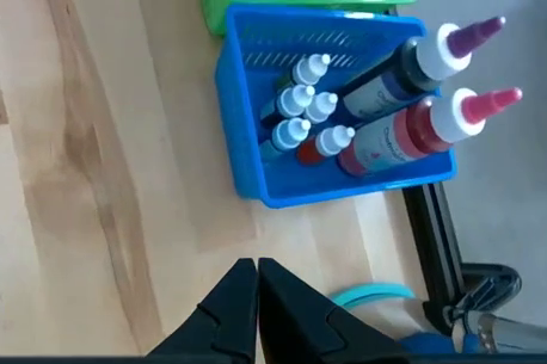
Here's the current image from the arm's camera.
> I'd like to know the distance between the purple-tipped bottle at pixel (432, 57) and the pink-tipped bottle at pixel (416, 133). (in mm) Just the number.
41
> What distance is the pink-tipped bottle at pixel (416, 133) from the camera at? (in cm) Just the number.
23
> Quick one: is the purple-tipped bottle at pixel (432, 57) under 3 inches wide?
Yes
